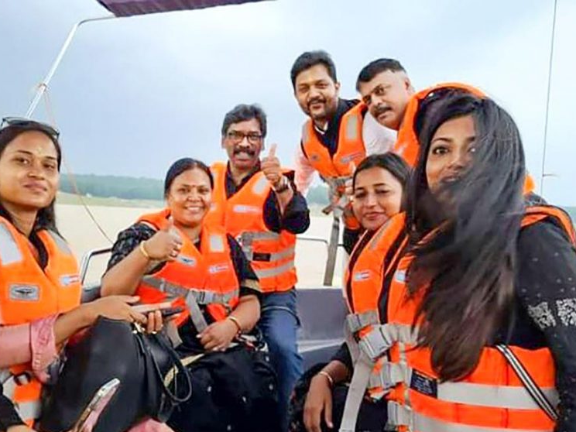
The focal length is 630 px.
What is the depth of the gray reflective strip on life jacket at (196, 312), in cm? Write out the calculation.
Opposite edges: (187, 293), (204, 330)
Real size ≈ 14.5 cm
Size in pixels = sqrt((204 - 187)^2 + (330 - 293)^2) = 41 px
Distance = focal length * real size / size in pixels = 630 * 14.5 / 41 = 222.8 cm
